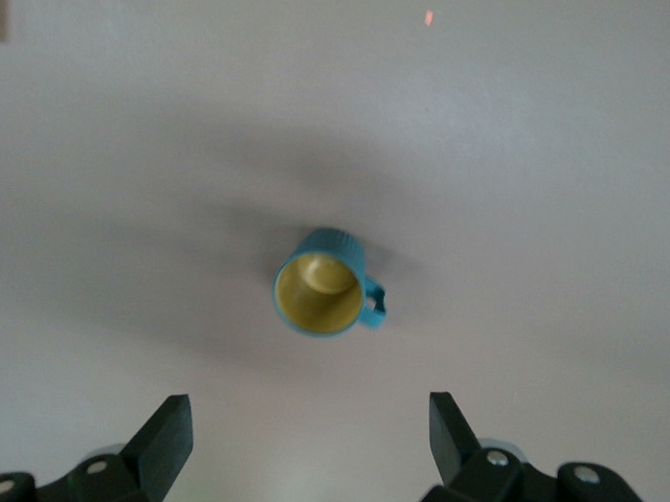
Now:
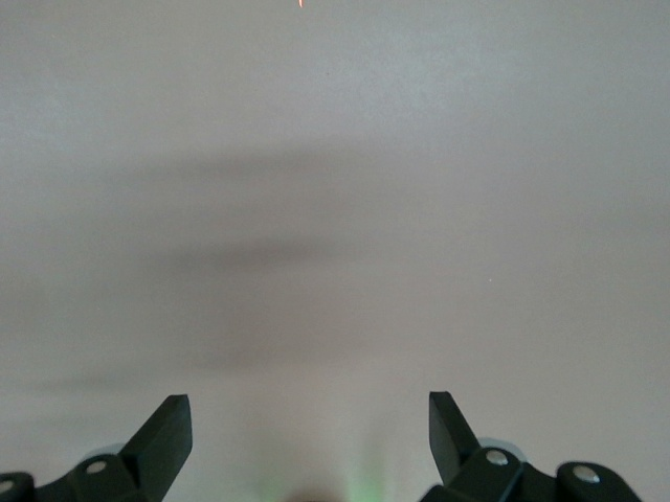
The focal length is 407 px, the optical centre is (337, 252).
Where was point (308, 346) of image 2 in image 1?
[286, 389]
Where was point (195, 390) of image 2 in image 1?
[146, 389]
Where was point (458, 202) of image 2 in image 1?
[511, 298]
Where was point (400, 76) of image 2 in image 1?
[503, 139]
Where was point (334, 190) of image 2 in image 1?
[380, 236]
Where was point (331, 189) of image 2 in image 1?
[377, 233]
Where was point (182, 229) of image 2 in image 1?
[196, 215]
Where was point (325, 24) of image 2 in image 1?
[442, 50]
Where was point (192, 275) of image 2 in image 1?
[188, 268]
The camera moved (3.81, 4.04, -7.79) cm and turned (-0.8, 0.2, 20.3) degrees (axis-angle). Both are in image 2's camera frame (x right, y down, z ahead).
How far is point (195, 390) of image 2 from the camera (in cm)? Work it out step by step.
Same point in image 1: (146, 389)
Lens distortion: small
Without the rotation = (146, 389) rotated by (0.8, -0.2, -20.3) degrees = (204, 441)
Parallax in y = 441 - 390 = 51 px
Pixels from centre = 441 - 252 = 189 px
Depth = (focal length * move down - pixels from centre * move ahead) / parallax = (407 * 4.04 - 189 * (-7.79)) / 51 = (1644.28 - (-1472.31)) / 51 = 3116.59 / 51 = 61.1 cm
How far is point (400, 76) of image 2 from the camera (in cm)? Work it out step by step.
Same point in image 1: (503, 139)
Lens distortion: small
Without the rotation = (503, 139) rotated by (0.8, -0.2, -20.3) degrees = (452, 82)
Parallax in x = 452 - 400 = 52 px
Pixels from centre = 452 - 337 = 115 px
Depth = (focal length * move right - pixels from centre * move ahead) / parallax = (407 * 3.81 - 115 * (-7.79)) / 52 = (1550.67 - (-895.85)) / 52 = 2446.52 / 52 = 47.0 cm
